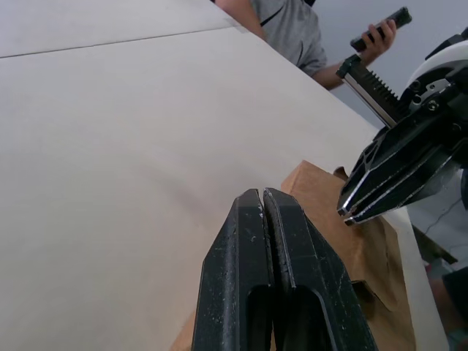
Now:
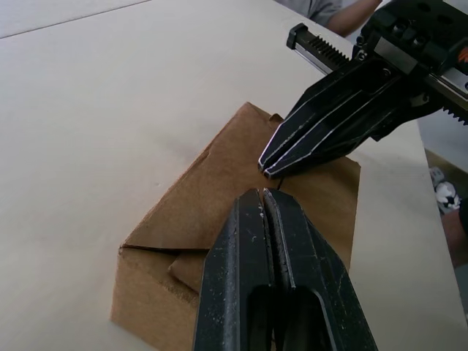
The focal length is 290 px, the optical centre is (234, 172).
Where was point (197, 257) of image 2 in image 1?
hidden
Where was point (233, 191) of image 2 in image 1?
hidden
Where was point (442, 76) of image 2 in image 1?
out of view
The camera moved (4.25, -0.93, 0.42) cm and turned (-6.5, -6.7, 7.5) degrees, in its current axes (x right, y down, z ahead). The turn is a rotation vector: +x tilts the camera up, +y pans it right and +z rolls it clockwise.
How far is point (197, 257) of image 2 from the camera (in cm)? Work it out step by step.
Same point in image 1: hidden, so can't triangulate
Estimated depth ≈ 8.8 cm
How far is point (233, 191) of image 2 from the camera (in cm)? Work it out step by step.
Same point in image 1: hidden, so can't triangulate
Estimated depth ≈ 10.9 cm
